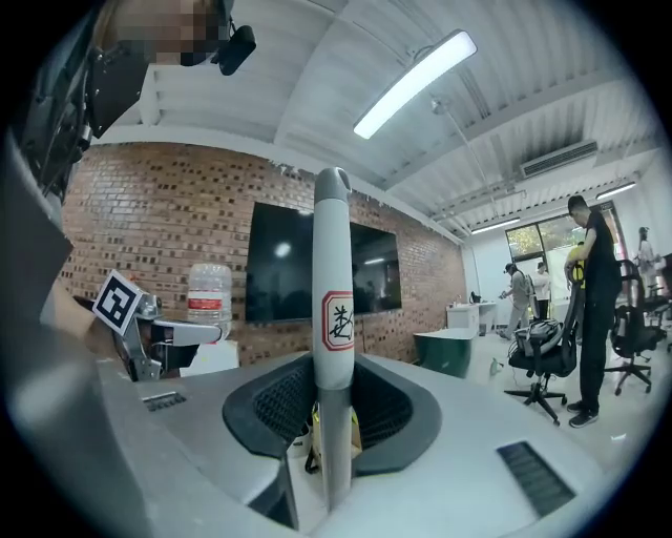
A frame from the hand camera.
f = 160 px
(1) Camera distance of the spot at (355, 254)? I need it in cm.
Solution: 122.1
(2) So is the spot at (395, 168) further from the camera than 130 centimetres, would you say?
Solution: Yes.
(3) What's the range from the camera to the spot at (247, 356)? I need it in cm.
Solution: 104.5
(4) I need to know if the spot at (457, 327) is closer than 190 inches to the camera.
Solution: Yes.
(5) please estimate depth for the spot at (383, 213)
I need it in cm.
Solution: 223.5
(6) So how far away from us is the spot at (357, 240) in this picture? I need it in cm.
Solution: 125.9
